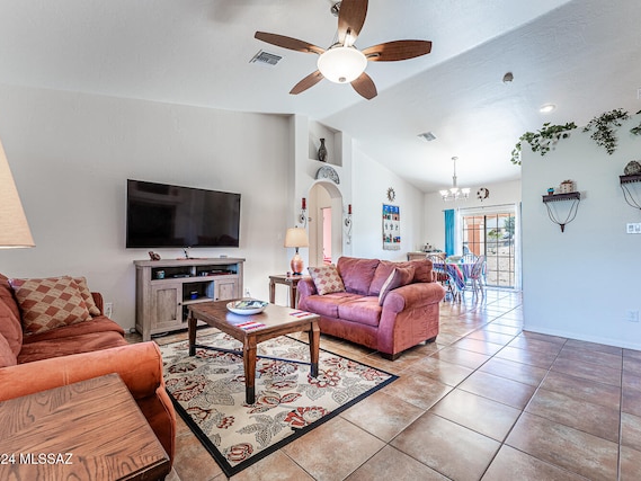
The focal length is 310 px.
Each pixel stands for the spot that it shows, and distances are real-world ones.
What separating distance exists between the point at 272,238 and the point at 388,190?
3435mm

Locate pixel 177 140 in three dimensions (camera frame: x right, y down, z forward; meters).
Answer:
(-1.90, -1.34, 4.19)

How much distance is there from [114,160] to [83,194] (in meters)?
0.51

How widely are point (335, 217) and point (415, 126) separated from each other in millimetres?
2122

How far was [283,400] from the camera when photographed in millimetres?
2185

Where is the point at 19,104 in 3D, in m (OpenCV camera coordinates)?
(-3.03, -1.38, 3.25)

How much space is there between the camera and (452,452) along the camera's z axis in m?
1.63

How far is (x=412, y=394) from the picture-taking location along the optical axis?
224 cm

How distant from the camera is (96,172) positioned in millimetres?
3644

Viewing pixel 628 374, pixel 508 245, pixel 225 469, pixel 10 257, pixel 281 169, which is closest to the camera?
pixel 225 469

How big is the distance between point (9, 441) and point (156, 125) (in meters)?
4.06

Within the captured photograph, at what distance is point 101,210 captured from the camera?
12.1ft

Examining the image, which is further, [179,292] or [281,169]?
[281,169]

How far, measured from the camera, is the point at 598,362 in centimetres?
276

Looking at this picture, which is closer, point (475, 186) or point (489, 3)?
point (489, 3)

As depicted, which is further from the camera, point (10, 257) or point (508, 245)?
point (508, 245)

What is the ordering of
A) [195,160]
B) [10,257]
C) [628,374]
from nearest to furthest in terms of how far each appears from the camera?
[628,374] → [10,257] → [195,160]

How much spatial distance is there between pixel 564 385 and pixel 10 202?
3.32 metres

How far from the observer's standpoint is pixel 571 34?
2.80m

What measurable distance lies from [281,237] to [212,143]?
1744 millimetres

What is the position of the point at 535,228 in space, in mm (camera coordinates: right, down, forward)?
(2689, -154, 3717)

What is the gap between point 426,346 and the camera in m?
3.28

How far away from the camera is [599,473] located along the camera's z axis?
1.45 m
